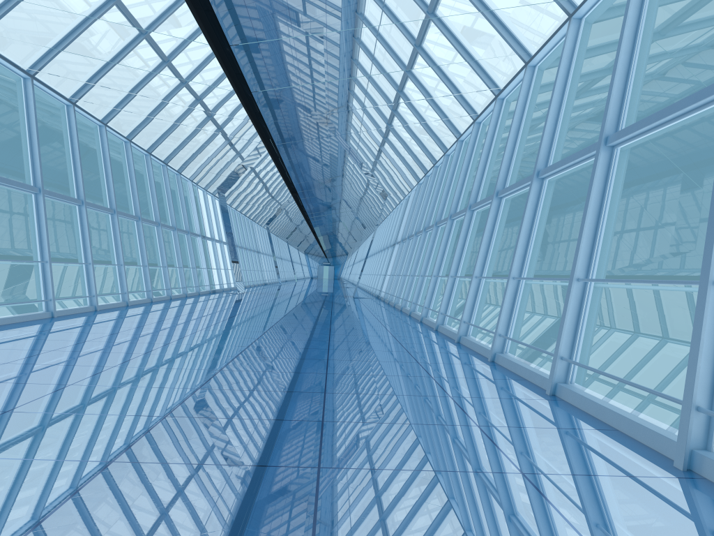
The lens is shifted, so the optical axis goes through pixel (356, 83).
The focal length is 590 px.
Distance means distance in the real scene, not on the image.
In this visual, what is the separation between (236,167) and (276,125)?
6.86 metres

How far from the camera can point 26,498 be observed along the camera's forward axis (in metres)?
2.39

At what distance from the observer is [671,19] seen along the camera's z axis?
140ft

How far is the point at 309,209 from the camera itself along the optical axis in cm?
2614

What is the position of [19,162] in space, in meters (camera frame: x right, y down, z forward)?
(-19.30, 4.52, 33.73)

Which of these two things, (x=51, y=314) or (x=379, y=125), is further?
(x=379, y=125)

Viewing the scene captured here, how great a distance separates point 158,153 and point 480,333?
12337 millimetres

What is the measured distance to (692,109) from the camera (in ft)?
14.5

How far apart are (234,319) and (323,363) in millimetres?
5725

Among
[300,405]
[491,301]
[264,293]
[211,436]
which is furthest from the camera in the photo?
[264,293]

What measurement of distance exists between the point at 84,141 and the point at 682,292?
34.9 m

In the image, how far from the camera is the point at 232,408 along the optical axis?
13.4 feet

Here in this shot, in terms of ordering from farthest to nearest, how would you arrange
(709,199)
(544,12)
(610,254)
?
(709,199)
(610,254)
(544,12)

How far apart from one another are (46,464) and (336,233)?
4313 centimetres

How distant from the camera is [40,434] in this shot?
3302 millimetres

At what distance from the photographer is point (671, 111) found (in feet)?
15.0

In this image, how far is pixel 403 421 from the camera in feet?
12.8

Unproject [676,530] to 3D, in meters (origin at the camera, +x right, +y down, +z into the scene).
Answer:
(1.26, 1.75, 2.32)

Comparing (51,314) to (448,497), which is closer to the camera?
(448,497)

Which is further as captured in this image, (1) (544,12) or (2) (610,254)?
(2) (610,254)

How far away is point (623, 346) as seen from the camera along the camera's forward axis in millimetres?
28744

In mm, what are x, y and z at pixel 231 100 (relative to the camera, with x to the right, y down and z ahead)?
(-2073, 269, 9779)

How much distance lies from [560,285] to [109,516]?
1020 inches
